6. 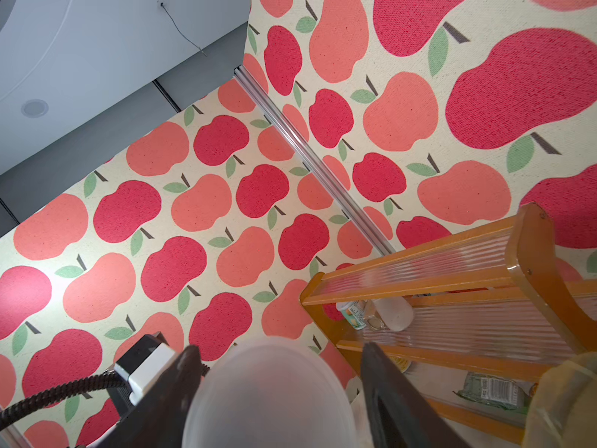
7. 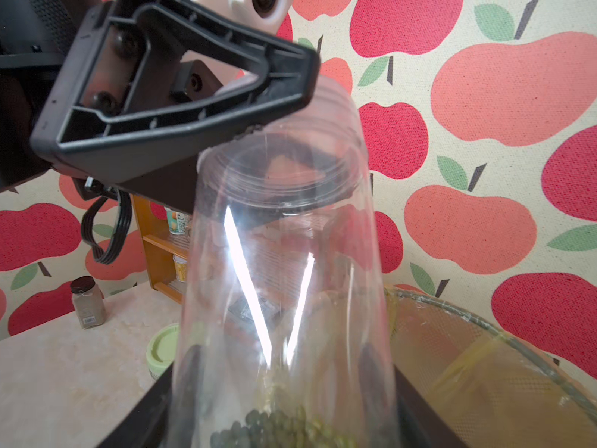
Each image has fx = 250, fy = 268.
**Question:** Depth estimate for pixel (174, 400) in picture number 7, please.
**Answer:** roughly 0.070 metres

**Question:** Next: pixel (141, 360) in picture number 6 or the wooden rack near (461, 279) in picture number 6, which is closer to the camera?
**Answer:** pixel (141, 360) in picture number 6

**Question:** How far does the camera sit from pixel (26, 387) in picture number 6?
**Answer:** roughly 0.581 metres

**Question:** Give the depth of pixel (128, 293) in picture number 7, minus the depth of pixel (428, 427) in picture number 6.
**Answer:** 0.586 metres

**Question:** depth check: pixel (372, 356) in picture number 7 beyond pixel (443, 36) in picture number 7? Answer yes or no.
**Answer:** no

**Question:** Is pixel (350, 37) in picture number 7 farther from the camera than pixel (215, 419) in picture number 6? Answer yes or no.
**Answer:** yes

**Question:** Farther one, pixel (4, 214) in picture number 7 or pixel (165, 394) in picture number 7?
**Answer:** pixel (4, 214) in picture number 7

